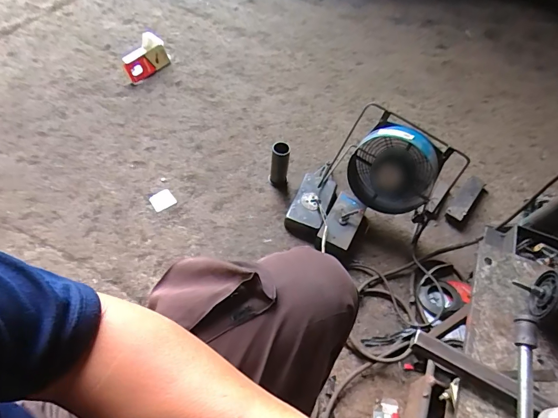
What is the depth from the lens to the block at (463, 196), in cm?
105.7
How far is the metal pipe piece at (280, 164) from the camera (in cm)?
101.5
